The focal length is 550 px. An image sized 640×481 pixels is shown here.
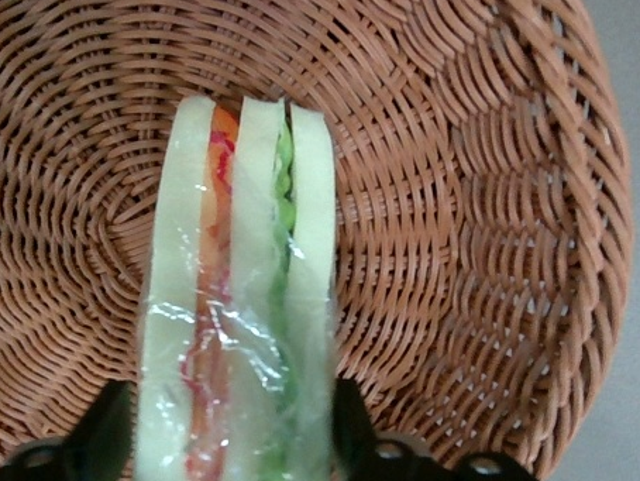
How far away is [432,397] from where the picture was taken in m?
0.21

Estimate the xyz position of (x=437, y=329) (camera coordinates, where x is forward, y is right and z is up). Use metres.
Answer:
(0.211, 0.045, -0.034)

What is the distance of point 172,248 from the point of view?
0.460 feet

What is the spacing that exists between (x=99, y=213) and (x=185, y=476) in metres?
0.11

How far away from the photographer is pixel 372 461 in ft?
0.35

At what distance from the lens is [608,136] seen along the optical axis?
0.15 metres

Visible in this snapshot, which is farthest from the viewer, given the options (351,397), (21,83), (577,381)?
(21,83)

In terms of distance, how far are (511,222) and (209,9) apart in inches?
4.82

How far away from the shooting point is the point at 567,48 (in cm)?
14.1

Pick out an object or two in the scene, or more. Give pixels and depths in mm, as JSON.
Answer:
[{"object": "sandwich", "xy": [234, 349], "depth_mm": 138}]

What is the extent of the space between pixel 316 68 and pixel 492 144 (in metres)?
0.06

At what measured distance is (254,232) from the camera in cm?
14.4

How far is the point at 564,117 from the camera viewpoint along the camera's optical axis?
0.14 m

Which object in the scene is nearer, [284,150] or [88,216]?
[284,150]

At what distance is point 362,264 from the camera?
0.20 metres

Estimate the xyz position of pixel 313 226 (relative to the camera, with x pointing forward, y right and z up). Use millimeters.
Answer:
(151, -2, 4)

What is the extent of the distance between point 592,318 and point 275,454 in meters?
0.10

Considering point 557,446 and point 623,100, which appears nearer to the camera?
point 557,446
